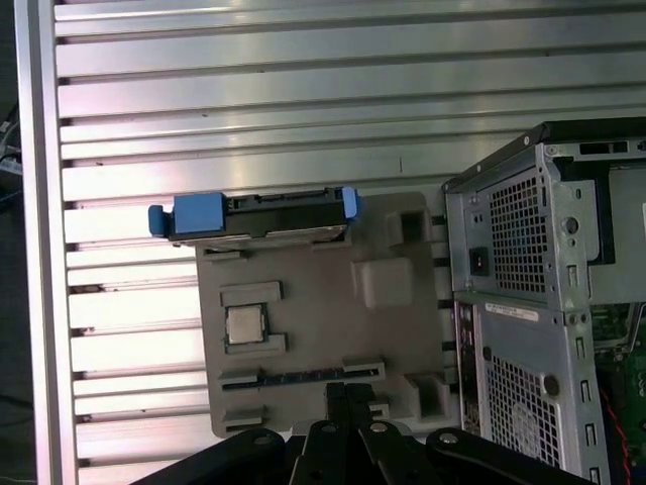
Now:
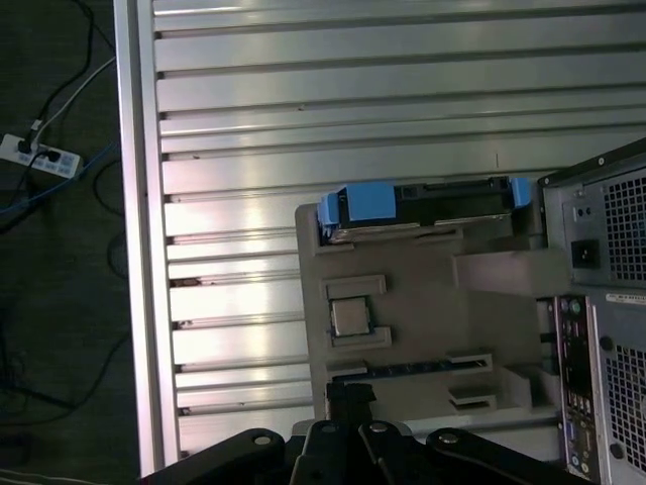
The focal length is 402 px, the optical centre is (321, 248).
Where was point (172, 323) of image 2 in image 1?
[71, 330]
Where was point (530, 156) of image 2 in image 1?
[435, 161]
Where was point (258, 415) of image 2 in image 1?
[160, 422]
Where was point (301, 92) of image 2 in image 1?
[203, 98]
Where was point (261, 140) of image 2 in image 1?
[166, 147]
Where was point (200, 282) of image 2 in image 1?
[102, 289]
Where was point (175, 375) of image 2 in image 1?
[73, 382]
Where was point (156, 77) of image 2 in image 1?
[58, 83]
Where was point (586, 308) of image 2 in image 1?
[474, 317]
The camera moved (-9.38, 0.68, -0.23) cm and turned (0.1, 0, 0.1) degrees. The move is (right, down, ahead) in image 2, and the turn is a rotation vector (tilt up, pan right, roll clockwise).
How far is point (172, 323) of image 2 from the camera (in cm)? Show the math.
Same point in image 1: (71, 330)
Lens distortion: small
With the camera's turn undone = (71, 330) rotated by (-0.1, 0, -0.1) degrees = (71, 331)
Shift in x = 71 - 172 = -101 px
Pixels from centre = 71 - 321 = -250 px
Depth = (focal length * move right - pixels from centre * move ahead) / shift = (402 * (-9.38) - (-250) * (-0.23)) / (-101) = (-3770.76 - 57.5) / (-101) = -3828.26 / (-101) = 37.9 cm
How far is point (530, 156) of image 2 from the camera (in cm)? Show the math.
Same point in image 1: (435, 161)
Lens distortion: small
With the camera's turn undone = (435, 161) rotated by (-0.1, 0, -0.1) degrees = (435, 162)
Shift in x = 435 - 530 = -95 px
Pixels from centre = 435 - 321 = 114 px
Depth = (focal length * move right - pixels from centre * move ahead) / shift = (402 * (-9.38) - 114 * (-0.23)) / (-95) = (-3770.76 - (-26.22)) / (-95) = -3744.54 / (-95) = 39.4 cm
